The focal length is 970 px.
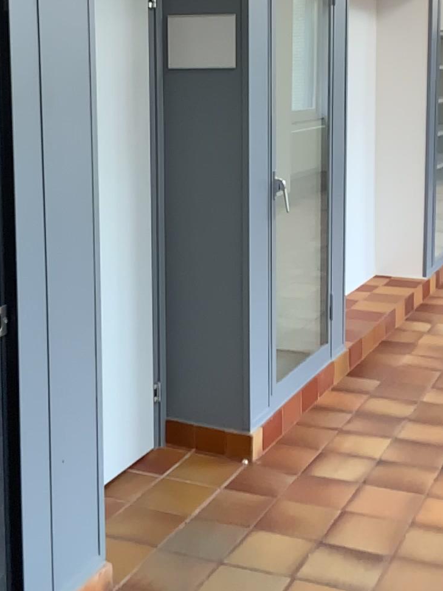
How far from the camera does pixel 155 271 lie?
3.99 m

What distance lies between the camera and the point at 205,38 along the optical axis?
378 cm

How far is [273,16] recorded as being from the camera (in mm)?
4204

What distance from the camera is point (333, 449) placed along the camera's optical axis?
412cm

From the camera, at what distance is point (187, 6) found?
3749 millimetres

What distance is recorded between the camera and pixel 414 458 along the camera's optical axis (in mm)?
4018

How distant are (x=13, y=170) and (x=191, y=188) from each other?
5.05ft

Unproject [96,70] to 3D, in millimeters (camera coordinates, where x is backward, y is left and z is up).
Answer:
(-3526, 466, 831)

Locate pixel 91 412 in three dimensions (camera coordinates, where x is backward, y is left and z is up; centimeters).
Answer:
(-277, 36, -32)

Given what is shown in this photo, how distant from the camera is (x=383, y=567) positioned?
125 inches

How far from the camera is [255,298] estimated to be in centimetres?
392

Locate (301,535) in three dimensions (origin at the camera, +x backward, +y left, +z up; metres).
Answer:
(-3.39, -0.27, -0.80)

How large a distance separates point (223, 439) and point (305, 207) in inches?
52.0

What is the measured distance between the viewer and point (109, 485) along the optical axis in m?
3.72
